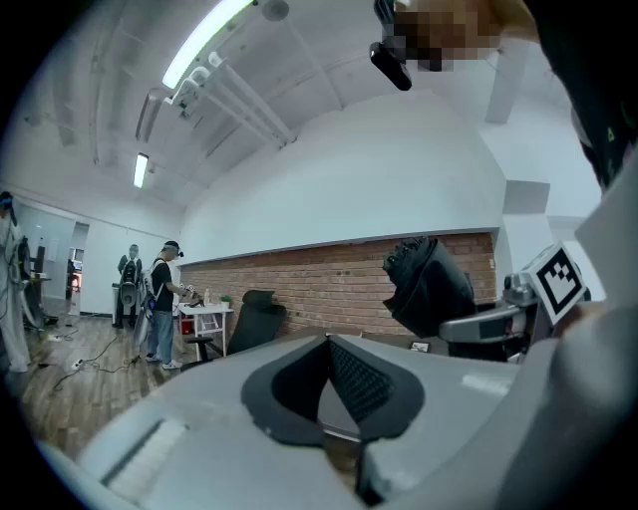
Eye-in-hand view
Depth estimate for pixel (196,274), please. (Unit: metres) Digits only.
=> 2.493
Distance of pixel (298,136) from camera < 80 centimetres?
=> No
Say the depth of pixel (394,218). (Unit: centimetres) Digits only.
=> 88.2
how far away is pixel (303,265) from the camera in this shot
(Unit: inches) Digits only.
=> 52.1
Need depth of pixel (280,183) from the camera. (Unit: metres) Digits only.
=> 1.466
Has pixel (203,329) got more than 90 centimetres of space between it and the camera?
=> Yes
